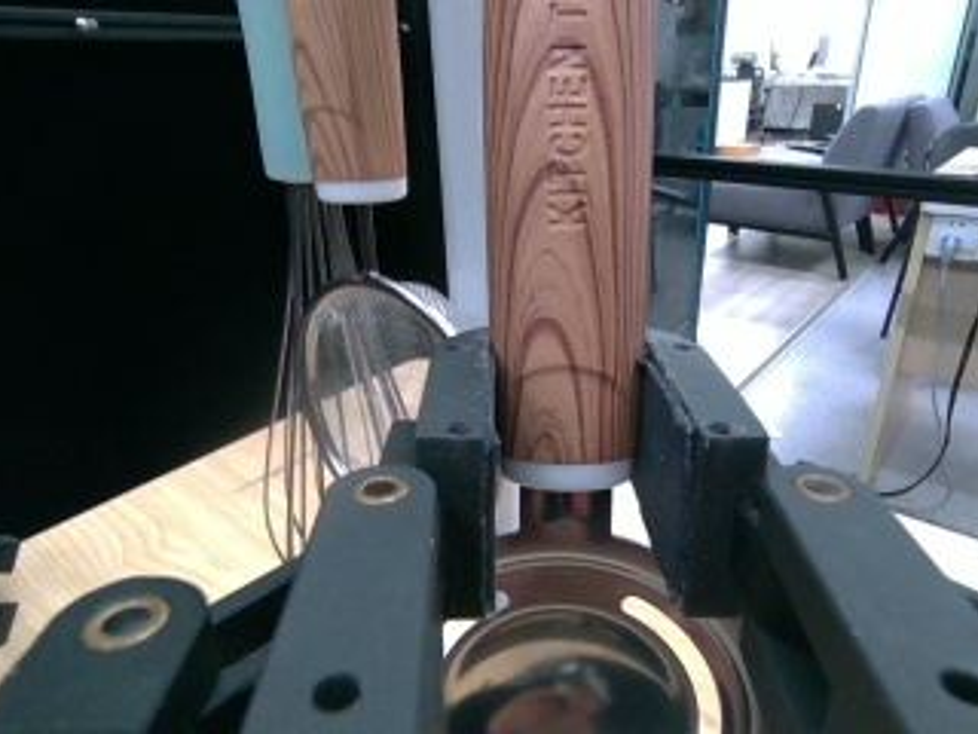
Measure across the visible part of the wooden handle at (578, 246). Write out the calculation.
Physical size ~ 2.3 cm
Endpoints: (487, 246), (649, 246)
Apparent size = 649 - 487 = 162 px
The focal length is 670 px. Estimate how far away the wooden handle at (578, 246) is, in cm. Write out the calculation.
Distance = focal length * physical size / apparent size = 670 * 2.3 / 162 = 9.5 cm
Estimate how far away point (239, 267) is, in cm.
123.0
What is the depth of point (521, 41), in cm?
8.6
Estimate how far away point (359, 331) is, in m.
0.157
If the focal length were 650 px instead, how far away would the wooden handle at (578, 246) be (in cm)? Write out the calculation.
Distance = focal length * physical size / apparent size = 650 * 2.3 / 162 = 9.2 cm
